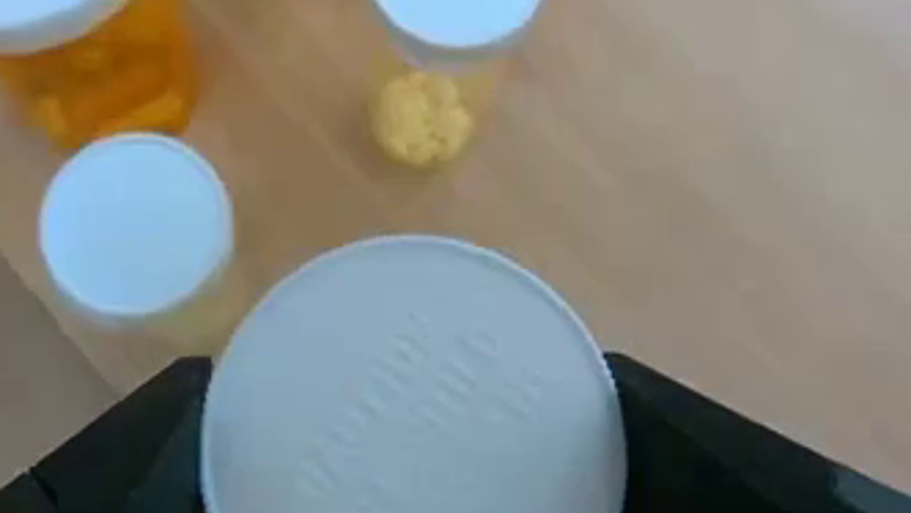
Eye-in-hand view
Operator: If your eyes travel up the frame, which of the round white cap at (x=412, y=448) or the small white-capped bottle at (x=130, y=229) is the final one they meet?
Robot: The small white-capped bottle.
Operator: Which is nearer the right edge of the frame, the round white cap at (x=412, y=448) or the small white-capped bottle at (x=130, y=229)?
Robot: The round white cap.
Operator: Is the list [the round white cap at (x=412, y=448), the small white-capped bottle at (x=130, y=229)] already sorted by image x from largest to smallest, with x growing rightward?
Robot: Yes.
